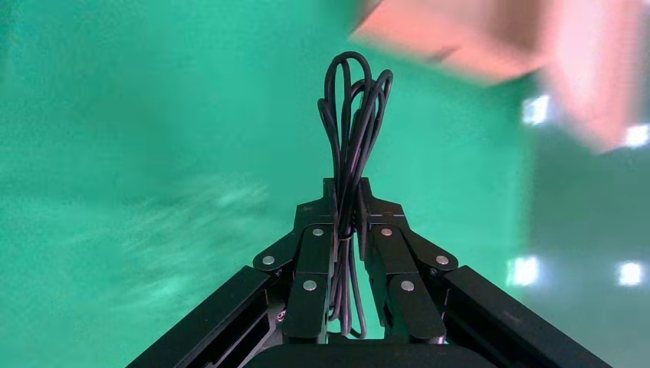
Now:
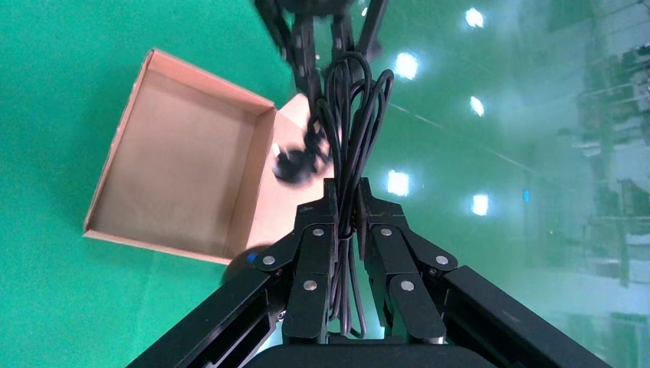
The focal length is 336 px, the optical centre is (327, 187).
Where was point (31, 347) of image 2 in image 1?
[322, 140]
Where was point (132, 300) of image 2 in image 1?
[409, 104]
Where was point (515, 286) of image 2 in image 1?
out of view
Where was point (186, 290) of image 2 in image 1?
[462, 103]
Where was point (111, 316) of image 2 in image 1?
[390, 120]
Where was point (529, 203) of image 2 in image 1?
out of view
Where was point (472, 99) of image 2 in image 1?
out of view
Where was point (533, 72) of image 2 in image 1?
out of view
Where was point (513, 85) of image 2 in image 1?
out of view
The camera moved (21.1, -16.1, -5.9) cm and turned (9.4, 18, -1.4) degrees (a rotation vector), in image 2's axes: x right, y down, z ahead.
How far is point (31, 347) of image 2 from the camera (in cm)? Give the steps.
Same point in image 1: (322, 140)
Lens distortion: small
With the camera's turn undone = (322, 140) rotated by (-9.4, -18, 1.4) degrees = (213, 193)
Parallax in x = 213 - 31 = 182 px
Pixels from centre = 213 - 327 = -114 px
Depth = (focal length * move right - pixels from centre * move ahead) / parallax = (336 * 21.1 - (-114) * (-5.9)) / 182 = (7089.6 - 672.6) / 182 = 6417 / 182 = 35.3 cm
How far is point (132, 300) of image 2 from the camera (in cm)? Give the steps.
Same point in image 1: (409, 104)
Lens distortion: small
With the camera's turn undone = (409, 104) rotated by (-9.4, -18, 1.4) degrees = (302, 163)
Parallax in x = 302 - 132 = 170 px
Pixels from centre = 302 - 327 = -25 px
Depth = (focal length * move right - pixels from centre * move ahead) / parallax = (336 * 21.1 - (-25) * (-5.9)) / 170 = (7089.6 - 147.5) / 170 = 6942.1 / 170 = 40.8 cm
